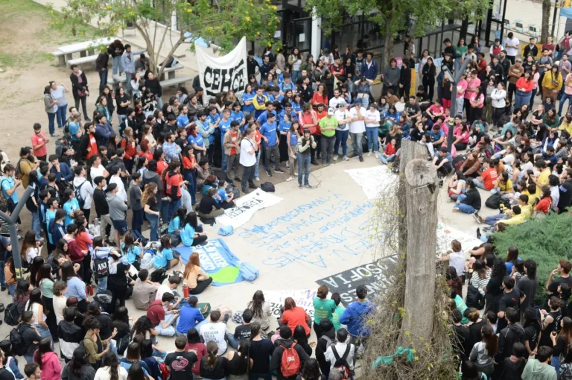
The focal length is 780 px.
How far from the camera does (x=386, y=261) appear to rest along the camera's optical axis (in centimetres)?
986

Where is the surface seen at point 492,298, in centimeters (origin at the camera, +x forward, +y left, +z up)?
(1218, -323, -169)

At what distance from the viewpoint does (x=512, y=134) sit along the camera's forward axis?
60.5 feet

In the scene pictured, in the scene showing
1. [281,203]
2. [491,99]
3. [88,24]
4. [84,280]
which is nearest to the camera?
[84,280]

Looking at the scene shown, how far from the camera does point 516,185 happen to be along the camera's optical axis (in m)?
16.5

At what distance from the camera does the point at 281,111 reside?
59.2 feet

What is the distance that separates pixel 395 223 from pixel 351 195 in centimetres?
746

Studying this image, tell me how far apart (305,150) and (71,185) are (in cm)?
500

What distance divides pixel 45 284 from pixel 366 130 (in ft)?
30.5

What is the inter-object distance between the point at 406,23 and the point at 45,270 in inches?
612

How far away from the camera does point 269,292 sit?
44.4 ft

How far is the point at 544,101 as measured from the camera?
20750mm

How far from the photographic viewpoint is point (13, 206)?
47.0ft

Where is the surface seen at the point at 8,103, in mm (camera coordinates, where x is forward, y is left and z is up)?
(21359, 7593, 2354)

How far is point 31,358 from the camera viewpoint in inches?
439

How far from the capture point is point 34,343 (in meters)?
10.9

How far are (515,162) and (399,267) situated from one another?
8023 millimetres

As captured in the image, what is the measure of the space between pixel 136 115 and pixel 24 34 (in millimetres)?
11845

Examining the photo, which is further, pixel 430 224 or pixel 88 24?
pixel 88 24

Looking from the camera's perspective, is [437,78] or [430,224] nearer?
[430,224]

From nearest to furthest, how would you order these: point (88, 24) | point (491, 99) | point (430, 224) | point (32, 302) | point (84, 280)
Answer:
point (430, 224) < point (32, 302) < point (84, 280) < point (491, 99) < point (88, 24)

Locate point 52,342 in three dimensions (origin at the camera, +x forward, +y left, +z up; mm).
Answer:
(11992, 3588, -2340)

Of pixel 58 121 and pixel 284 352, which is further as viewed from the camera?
pixel 58 121
